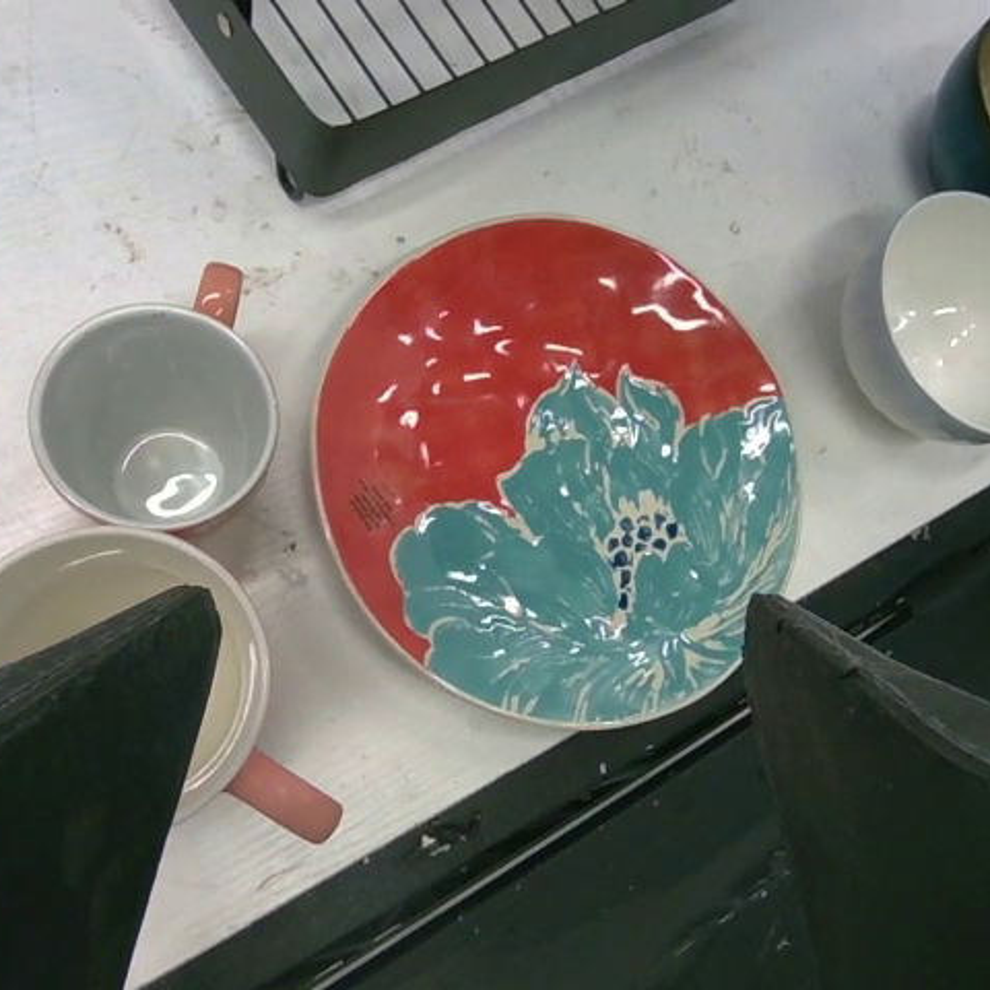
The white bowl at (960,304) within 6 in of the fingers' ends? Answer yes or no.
no
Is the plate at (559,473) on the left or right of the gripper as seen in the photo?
From what I can see, right.
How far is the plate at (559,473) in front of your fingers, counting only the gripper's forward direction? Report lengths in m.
0.171 m.
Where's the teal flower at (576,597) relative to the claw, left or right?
Right, I think.
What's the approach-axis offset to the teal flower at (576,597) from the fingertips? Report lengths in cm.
That'd be 12.5 cm.
